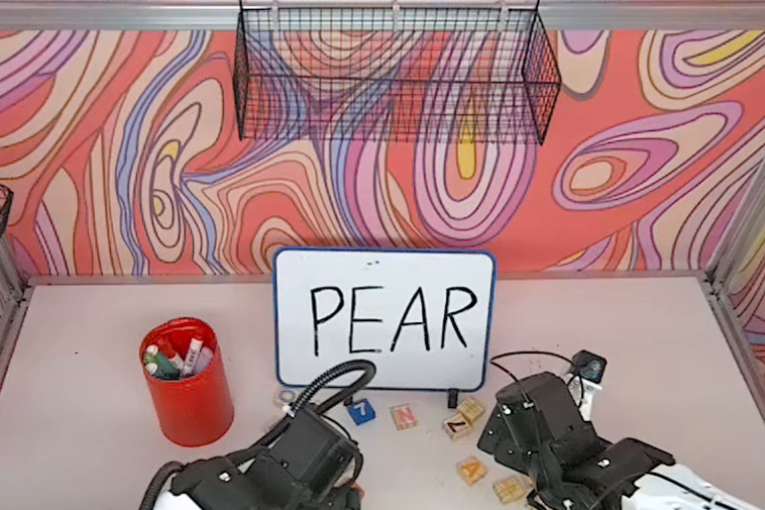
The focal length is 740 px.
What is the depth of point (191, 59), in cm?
98.1
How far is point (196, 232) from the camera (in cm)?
119.3
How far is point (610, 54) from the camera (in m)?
0.98
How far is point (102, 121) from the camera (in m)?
1.05
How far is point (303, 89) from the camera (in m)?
1.02
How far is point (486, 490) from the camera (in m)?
0.98
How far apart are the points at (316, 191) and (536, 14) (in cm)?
40.3
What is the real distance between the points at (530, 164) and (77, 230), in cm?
71.6
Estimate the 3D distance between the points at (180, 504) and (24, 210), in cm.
79.0
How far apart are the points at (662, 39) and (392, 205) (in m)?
0.43
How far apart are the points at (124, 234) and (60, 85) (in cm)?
26.2
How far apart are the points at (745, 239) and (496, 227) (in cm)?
40.0
